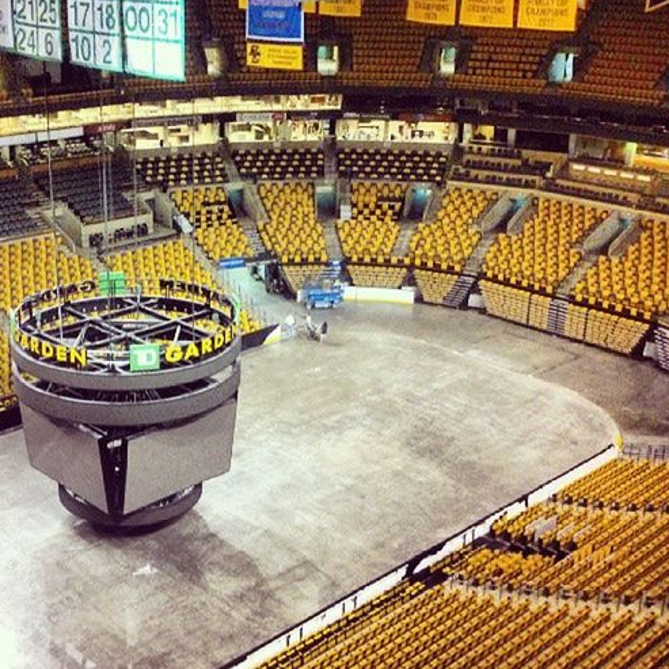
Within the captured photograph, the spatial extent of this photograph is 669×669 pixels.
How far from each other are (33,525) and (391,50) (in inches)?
1013

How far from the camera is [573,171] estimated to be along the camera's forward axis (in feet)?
127

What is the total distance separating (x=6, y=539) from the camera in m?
20.9

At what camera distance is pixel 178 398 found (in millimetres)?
19090

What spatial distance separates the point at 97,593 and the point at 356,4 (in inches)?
658

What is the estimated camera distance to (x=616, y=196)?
36478 mm

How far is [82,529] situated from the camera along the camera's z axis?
70.3 feet

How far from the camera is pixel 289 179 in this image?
39.5 meters

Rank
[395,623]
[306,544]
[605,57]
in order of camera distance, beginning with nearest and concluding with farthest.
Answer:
1. [395,623]
2. [306,544]
3. [605,57]

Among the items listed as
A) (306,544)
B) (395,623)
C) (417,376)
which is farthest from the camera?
(417,376)

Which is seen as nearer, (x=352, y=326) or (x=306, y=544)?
(x=306, y=544)

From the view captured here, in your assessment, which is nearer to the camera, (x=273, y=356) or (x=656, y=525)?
(x=656, y=525)

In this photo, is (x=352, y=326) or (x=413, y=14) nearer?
(x=413, y=14)

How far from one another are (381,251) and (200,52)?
10.7 meters

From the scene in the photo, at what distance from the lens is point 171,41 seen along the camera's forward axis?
15.0 meters

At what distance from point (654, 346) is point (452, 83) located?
44.0 feet

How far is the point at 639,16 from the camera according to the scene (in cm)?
3718

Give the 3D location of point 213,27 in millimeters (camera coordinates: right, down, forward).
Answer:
(-4855, -12330, 39242)

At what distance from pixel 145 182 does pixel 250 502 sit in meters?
18.5

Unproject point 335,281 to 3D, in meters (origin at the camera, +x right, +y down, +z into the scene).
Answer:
(0.05, -1.97, 36.43)

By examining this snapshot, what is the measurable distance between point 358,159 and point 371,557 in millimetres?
23329

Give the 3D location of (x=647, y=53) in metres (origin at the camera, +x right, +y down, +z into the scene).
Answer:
(11.39, -10.21, 35.85)

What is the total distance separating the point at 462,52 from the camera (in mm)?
39230
